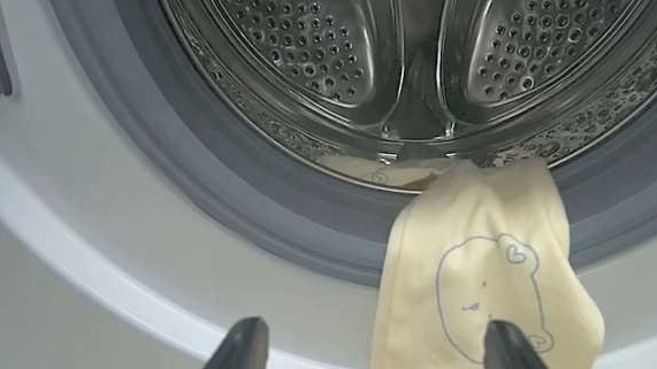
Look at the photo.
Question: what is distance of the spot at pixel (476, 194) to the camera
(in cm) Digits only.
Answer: 28.6

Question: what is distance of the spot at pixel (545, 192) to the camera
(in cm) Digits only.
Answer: 27.8

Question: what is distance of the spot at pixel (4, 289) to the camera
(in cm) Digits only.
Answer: 29.3

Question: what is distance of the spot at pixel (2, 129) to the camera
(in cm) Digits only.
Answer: 26.7

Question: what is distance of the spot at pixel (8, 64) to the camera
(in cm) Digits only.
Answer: 25.0

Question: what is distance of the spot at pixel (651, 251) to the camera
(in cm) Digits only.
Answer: 26.9

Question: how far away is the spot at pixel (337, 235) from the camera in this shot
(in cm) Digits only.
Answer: 28.6

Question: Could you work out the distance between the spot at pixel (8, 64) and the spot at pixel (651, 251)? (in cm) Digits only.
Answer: 30.5

